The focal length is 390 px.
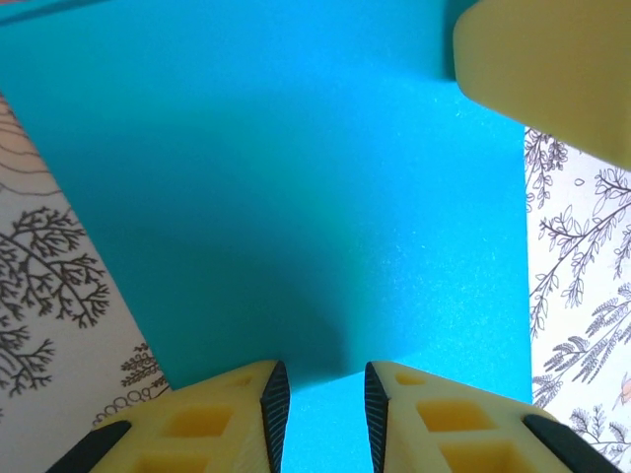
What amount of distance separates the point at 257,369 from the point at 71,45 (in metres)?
0.069

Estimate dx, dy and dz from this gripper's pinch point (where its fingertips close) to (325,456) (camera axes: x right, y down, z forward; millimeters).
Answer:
(0, 25, 9)

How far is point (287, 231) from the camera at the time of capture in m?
0.084

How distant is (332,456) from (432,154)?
8.3cm

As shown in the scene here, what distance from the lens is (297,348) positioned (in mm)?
91

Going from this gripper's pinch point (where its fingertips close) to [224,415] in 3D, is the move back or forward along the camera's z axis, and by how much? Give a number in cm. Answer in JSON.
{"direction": "back", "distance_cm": 2.4}

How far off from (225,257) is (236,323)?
0.050 feet

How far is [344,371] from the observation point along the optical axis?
0.098 metres

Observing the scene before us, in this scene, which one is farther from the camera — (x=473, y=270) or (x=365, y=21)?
(x=473, y=270)

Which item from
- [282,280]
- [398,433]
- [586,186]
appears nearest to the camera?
[398,433]

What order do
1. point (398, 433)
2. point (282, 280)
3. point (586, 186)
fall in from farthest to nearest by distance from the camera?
point (586, 186) > point (282, 280) > point (398, 433)

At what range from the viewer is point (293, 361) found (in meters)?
0.092

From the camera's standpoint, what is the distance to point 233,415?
66 mm

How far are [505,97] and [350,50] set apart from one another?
0.106 ft

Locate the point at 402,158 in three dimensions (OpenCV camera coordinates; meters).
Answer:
(0.020, -0.018, 0.089)

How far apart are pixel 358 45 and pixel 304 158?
0.026 metres

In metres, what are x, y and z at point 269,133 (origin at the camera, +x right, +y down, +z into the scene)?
(-0.010, -0.021, 0.079)

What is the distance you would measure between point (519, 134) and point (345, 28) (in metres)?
0.055

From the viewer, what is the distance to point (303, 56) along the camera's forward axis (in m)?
0.078

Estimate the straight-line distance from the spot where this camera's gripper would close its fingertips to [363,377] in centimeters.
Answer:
1.2

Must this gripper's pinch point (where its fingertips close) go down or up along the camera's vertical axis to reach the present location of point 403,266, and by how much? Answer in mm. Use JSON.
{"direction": "up", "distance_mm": 27}

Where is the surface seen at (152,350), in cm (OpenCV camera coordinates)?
(-3.4, 2.3, 7.9)

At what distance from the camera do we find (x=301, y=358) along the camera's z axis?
3.63 inches

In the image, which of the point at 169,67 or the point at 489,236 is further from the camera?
the point at 489,236

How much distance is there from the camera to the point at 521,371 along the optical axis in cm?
12.5

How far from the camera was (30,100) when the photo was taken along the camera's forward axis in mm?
61

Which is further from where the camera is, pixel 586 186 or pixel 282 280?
pixel 586 186
